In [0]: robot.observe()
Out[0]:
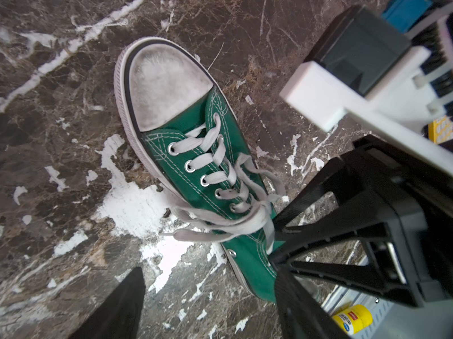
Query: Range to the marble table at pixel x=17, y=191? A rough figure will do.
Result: 12cm
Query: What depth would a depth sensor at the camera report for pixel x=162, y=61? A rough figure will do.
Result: 13cm
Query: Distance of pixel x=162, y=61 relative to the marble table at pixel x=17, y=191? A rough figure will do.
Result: 14cm
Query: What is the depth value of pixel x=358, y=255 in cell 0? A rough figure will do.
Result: 33cm
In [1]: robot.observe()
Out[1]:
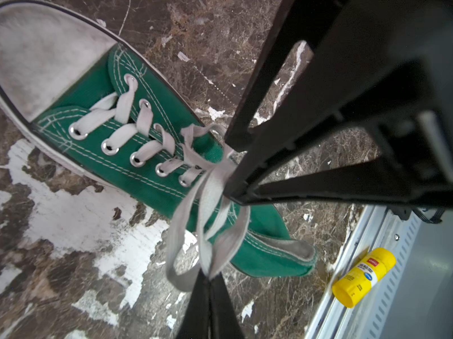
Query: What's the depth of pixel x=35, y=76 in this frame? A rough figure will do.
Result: 9cm
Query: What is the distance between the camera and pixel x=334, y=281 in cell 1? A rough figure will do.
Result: 26cm
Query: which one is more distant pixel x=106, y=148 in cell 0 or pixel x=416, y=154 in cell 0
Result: pixel x=106, y=148 in cell 0
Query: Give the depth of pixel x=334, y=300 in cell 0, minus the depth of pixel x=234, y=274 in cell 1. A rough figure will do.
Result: 11cm
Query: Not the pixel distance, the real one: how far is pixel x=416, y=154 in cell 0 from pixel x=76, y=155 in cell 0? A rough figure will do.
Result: 22cm
